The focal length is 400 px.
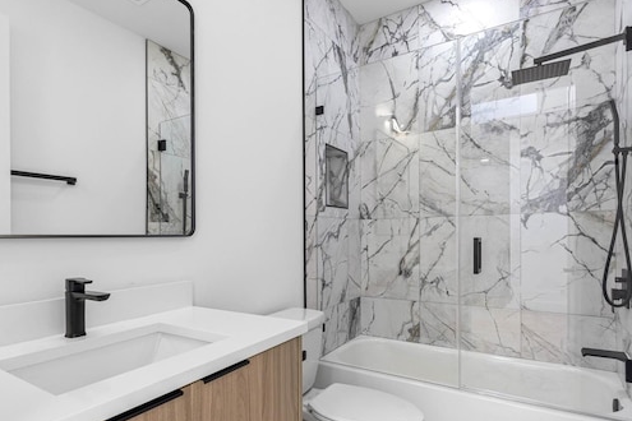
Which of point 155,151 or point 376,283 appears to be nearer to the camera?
point 155,151

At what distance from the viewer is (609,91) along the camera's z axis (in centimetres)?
203

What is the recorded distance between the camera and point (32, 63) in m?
1.02

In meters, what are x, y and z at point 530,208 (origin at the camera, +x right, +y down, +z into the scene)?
(1.08, -0.01, 2.15)

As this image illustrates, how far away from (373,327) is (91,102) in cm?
217

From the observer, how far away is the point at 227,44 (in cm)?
173

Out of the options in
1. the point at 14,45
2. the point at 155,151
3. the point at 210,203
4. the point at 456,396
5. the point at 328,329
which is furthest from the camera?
the point at 328,329

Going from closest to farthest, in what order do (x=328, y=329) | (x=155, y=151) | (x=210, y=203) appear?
(x=155, y=151), (x=210, y=203), (x=328, y=329)

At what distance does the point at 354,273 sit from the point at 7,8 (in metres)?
2.27

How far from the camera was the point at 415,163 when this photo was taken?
2584 millimetres

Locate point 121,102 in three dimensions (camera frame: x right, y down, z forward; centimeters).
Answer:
(-62, -34, 125)

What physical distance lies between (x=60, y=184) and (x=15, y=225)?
0.17 m

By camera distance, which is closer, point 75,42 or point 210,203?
point 75,42

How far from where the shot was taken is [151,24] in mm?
1359

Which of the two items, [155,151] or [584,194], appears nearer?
[155,151]

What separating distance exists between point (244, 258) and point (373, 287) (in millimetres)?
1231

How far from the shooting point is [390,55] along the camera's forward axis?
9.98 ft

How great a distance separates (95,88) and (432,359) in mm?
2210

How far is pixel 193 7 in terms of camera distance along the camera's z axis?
155 centimetres

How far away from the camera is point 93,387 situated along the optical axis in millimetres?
669

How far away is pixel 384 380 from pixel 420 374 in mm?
382

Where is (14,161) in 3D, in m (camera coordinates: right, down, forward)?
(-0.76, -0.12, 0.97)

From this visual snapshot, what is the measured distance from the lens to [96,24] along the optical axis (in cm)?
120
